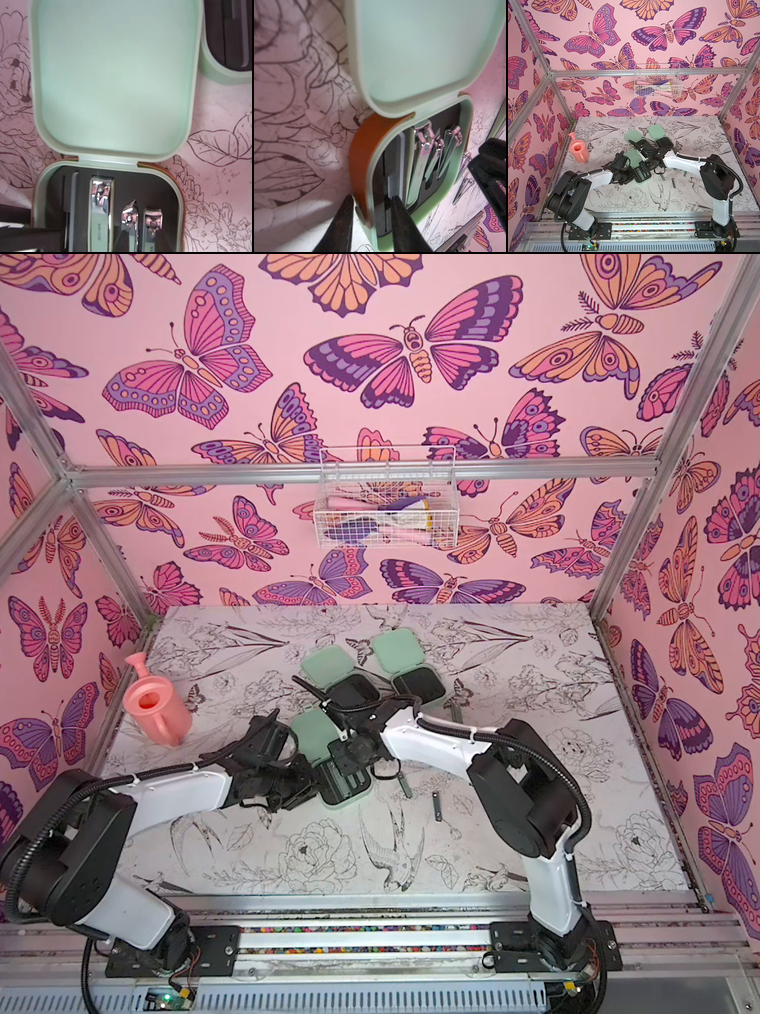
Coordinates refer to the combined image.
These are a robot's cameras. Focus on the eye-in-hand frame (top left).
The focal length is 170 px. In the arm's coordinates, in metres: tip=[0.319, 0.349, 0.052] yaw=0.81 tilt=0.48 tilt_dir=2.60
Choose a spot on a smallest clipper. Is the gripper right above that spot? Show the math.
Smallest clipper: at (152, 218)
Where the gripper would land: (146, 221)
Error right in the picture ≈ 0.004 m
Error up in the picture ≈ 0.003 m
Picture right, in the arm's axes = (cos(yaw), sin(yaw)) = (cos(0.81), sin(0.81)) = (0.689, 0.724)
Picture up, in the arm's axes = (-sin(yaw), cos(yaw)) = (-0.724, 0.689)
Move = error right × picture right + error up × picture up = 0.004 × (0.689, 0.724) + 0.003 × (-0.724, 0.689) = (0.001, 0.005) m
Target = tip + move = (0.319, 0.349) + (0.001, 0.005) = (0.320, 0.354) m
Length of the move = √(0.001² + 0.005²) = 0.005 m
Lined up (within 0.02 m)? 0.005 < 0.02, so yes
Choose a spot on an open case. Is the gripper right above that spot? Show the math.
Open case: at (113, 77)
Where the gripper would land: (146, 221)
Error right in the picture ≈ -0.022 m
Error up in the picture ≈ 0.092 m
Picture right, in the arm's axes = (cos(yaw), sin(yaw)) = (cos(0.81), sin(0.81)) = (0.689, 0.724)
Picture up, in the arm's axes = (-sin(yaw), cos(yaw)) = (-0.724, 0.689)
Move = error right × picture right + error up × picture up = -0.022 × (0.689, 0.724) + 0.092 × (-0.724, 0.689) = (-0.082, 0.047) m
Target = tip + move = (0.319, 0.349) + (-0.082, 0.047) = (0.237, 0.396) m
Length of the move = √((-0.082)² + 0.047²) = 0.095 m
Lined up (within 0.02 m)? 0.095 ≥ 0.02, so no
